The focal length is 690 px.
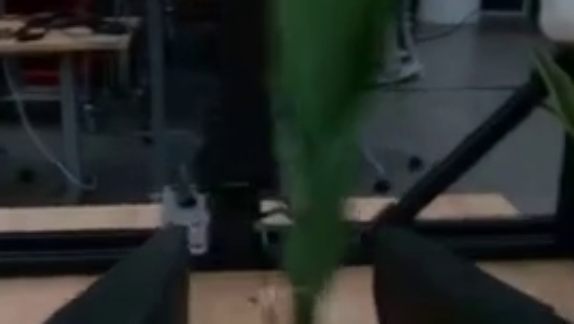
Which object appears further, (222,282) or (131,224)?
(131,224)

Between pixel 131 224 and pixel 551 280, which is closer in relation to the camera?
pixel 551 280

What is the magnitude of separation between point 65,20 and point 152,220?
8.110ft

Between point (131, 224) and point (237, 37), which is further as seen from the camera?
point (131, 224)

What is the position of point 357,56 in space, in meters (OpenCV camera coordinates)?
(0.008, -0.012, 0.076)

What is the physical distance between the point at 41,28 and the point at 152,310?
3.084 metres

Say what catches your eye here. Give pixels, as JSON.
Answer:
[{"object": "blurred green leaf", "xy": [321, 7]}]

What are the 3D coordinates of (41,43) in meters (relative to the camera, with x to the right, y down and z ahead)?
(-0.985, -0.475, 2.684)

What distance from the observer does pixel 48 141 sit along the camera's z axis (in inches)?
136.52

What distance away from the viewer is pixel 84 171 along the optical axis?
131.06 inches

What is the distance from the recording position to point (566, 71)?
393mm

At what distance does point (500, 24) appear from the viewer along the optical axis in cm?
587.8

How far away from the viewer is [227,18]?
559mm

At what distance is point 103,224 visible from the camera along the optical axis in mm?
804

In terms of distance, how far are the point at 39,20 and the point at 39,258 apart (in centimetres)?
256.7

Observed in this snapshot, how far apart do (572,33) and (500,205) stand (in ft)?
1.819

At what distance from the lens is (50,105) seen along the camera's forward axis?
3.561m

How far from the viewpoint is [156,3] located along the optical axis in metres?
2.620
